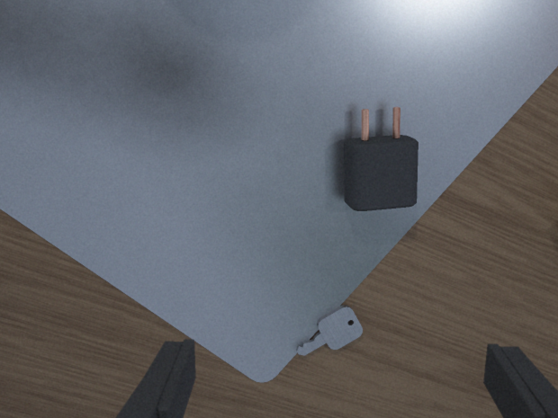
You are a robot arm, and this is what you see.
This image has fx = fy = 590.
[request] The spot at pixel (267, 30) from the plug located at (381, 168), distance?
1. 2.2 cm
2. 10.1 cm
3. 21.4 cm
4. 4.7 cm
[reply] 2
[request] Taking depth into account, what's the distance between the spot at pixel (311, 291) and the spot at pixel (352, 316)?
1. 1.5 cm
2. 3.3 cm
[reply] 2
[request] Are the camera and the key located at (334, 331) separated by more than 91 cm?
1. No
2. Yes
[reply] 1
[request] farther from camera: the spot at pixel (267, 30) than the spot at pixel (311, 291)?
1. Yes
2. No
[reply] 2
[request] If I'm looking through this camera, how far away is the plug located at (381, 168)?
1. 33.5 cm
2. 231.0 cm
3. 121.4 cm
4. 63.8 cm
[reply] 1
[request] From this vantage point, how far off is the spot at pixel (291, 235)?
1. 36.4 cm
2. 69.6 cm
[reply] 1
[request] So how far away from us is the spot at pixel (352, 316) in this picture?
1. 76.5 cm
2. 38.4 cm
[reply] 2
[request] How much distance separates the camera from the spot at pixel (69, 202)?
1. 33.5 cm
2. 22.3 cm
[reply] 1
